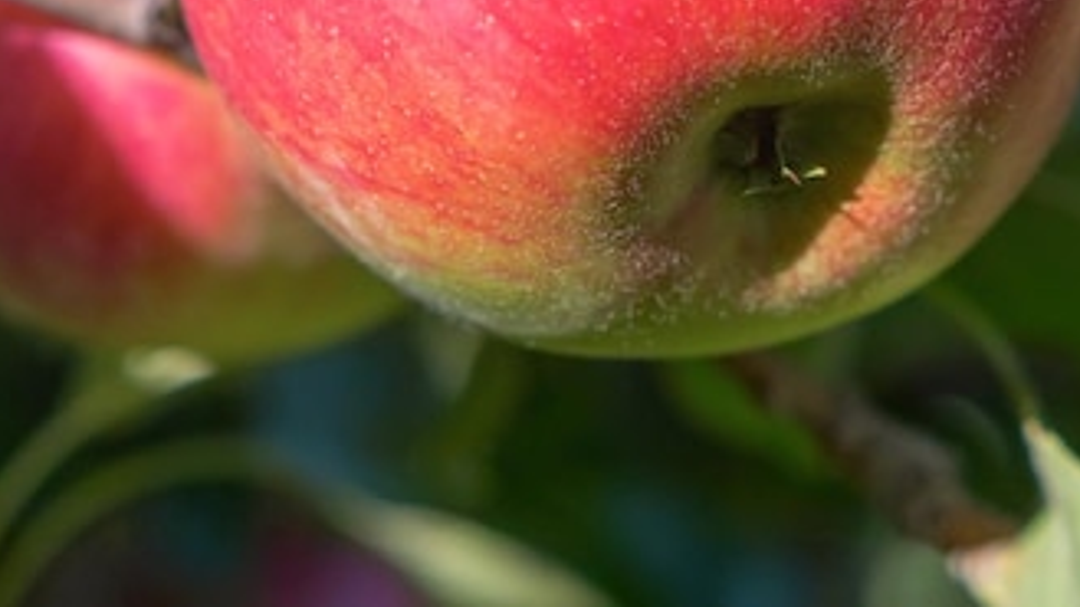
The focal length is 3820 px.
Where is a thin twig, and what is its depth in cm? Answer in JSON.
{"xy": [881, 457], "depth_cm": 33.7}
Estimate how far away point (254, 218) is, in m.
0.33
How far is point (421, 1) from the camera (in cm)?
27.3
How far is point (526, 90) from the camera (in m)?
0.27
